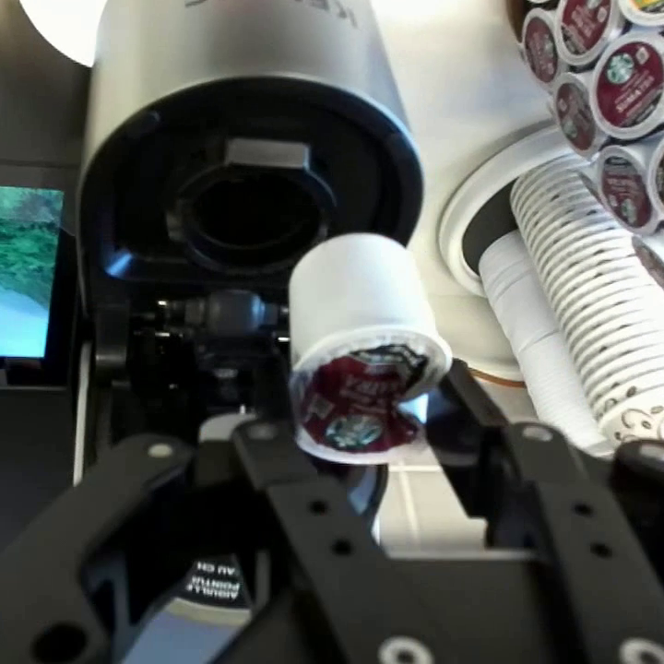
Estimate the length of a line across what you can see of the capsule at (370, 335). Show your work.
Actual span ≈ 6.2 cm
Endpoints: (370, 233), (370, 464)
Apparent span = 464 - 233 = 231 px
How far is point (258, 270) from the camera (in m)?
0.26
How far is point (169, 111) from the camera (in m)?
0.20
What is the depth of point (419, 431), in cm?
17.5
